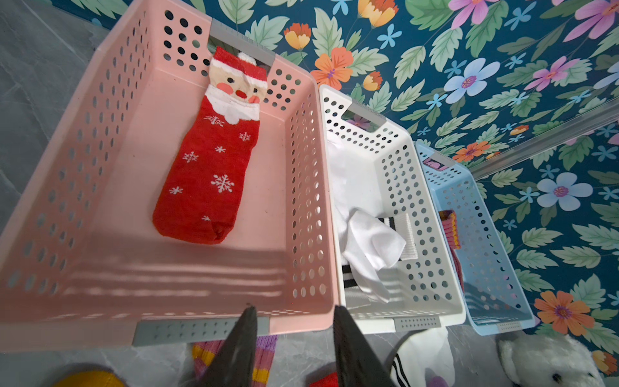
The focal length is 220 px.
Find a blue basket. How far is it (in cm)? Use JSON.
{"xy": [486, 234], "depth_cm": 44.7}
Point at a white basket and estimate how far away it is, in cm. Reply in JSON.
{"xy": [402, 187], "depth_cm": 39.3}
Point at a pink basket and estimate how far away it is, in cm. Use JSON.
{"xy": [66, 187], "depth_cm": 14.5}
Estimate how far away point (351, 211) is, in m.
0.36
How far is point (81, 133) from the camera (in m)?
0.15
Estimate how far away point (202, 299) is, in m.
0.21
